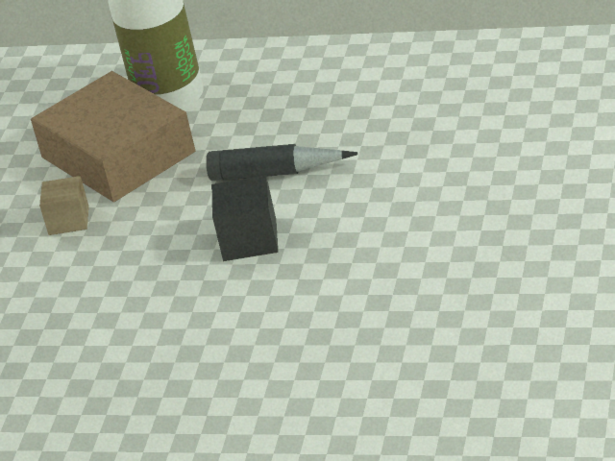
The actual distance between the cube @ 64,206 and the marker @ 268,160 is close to 0.4 feet.
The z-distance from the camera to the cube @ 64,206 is 4.2 feet.
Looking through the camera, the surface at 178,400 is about 3.8 feet away.
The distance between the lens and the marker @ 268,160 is 4.3 feet.
